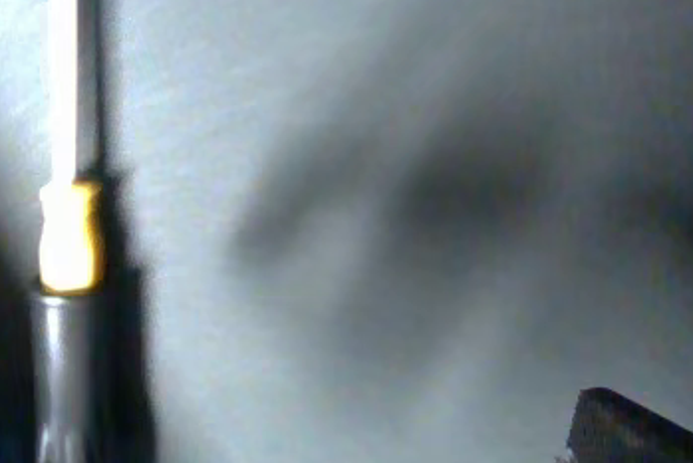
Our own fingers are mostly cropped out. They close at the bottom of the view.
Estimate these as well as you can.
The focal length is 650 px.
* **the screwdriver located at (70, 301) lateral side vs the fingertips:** Left.
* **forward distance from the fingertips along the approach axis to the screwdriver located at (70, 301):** 5.7 centimetres.
